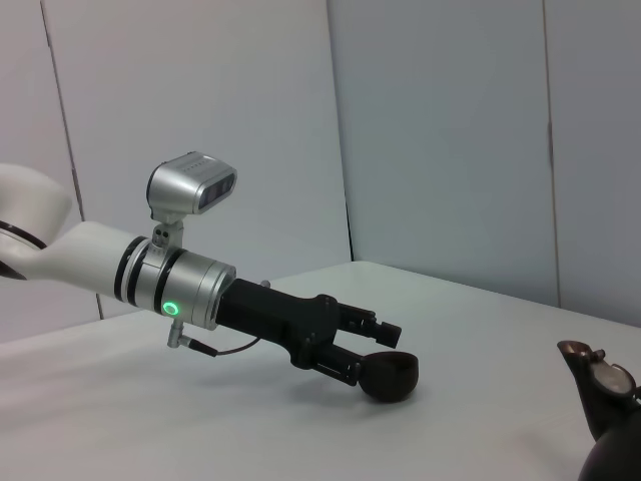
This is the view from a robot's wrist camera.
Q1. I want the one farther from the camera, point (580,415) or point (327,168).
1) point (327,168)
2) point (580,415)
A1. 1

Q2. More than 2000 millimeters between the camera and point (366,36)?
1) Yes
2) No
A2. 2

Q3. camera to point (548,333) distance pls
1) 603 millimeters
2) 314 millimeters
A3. 1

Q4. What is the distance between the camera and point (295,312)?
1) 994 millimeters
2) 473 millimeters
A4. 2

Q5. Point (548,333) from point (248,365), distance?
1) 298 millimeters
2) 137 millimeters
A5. 1

